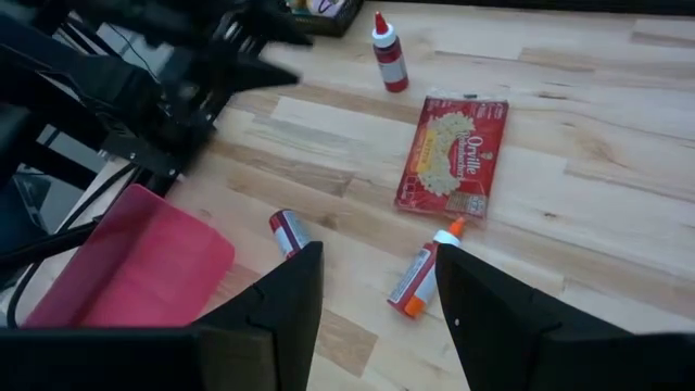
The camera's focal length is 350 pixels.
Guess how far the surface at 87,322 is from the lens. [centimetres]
Somewhere near 49.9 centimeters.
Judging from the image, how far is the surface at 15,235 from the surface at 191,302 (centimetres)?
About 120.0 centimeters, straight-line.
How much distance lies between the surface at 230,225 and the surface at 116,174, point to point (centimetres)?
My estimate is 27.5 centimeters.
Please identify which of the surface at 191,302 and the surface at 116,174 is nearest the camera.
Should be the surface at 191,302.
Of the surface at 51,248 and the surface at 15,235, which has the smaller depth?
The surface at 51,248 is in front.
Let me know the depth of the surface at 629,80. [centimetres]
41.1 centimeters or so.
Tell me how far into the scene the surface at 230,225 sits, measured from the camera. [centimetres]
I'd say 50.1 centimeters.
